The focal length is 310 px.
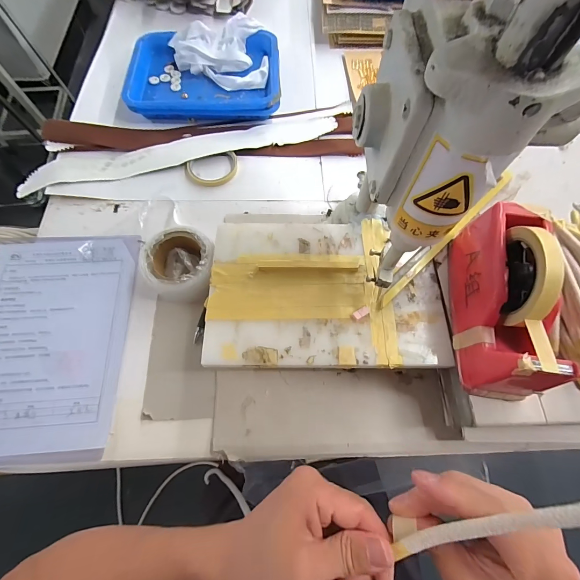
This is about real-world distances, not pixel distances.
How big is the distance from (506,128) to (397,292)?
9.81 inches

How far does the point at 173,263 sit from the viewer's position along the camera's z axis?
0.458 m

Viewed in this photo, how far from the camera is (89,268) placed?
0.468 meters

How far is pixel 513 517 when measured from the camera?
17.3 centimetres

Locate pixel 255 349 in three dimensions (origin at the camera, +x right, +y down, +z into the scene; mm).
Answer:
(-41, 71, 368)

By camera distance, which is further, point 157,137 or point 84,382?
point 157,137

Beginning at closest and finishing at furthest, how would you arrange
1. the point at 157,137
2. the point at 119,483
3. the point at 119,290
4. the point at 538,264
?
1. the point at 538,264
2. the point at 119,290
3. the point at 157,137
4. the point at 119,483

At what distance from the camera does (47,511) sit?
3.827 ft

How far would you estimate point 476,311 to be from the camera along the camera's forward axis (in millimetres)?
341

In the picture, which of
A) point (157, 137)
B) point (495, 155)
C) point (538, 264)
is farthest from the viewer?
point (157, 137)

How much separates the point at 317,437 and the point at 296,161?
1.490 feet

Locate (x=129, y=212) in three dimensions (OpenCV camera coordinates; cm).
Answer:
(-26.5, -12.8, 51.2)

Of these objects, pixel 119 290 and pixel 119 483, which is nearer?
pixel 119 290

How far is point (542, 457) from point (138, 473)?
1.291 meters

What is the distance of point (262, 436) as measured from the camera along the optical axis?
387 millimetres

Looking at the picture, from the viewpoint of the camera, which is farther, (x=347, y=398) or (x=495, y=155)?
(x=347, y=398)

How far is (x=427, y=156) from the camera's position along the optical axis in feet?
0.666

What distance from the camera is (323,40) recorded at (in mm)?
667

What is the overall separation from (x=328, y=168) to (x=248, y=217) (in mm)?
174

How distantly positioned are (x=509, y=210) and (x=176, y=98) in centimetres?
58.6

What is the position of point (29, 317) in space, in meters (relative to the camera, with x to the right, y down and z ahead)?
(-0.365, 0.038, 0.435)

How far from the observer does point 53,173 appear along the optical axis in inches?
20.22

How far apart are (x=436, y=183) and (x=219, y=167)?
42.9 cm
